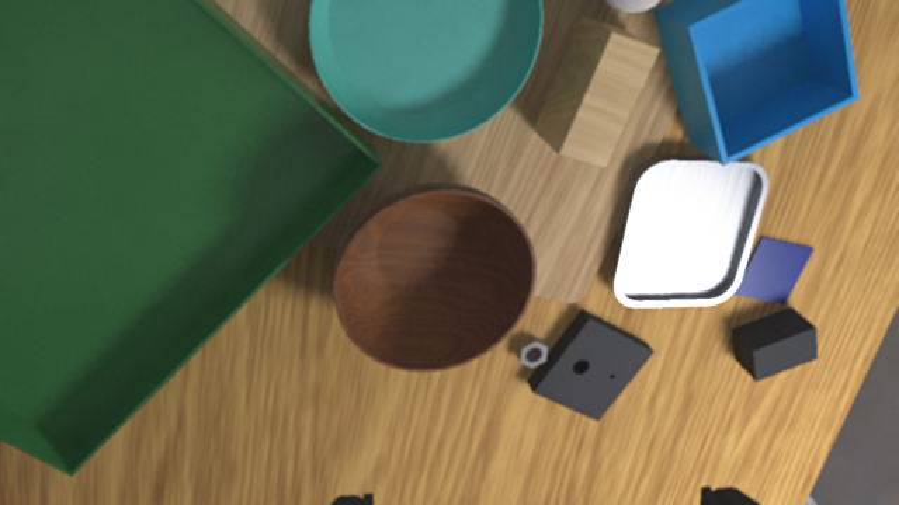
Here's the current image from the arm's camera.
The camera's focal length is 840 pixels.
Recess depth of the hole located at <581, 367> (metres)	0.010 m
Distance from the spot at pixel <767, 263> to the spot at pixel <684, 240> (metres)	0.078 m
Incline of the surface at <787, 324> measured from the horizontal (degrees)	90°
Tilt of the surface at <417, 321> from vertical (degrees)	46°
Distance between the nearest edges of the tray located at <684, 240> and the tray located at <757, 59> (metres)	0.009 m
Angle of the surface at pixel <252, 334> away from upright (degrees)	90°
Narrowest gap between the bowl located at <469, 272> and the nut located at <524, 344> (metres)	0.057 m
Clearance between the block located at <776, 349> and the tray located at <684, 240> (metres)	0.042 m
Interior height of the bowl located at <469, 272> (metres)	0.046 m
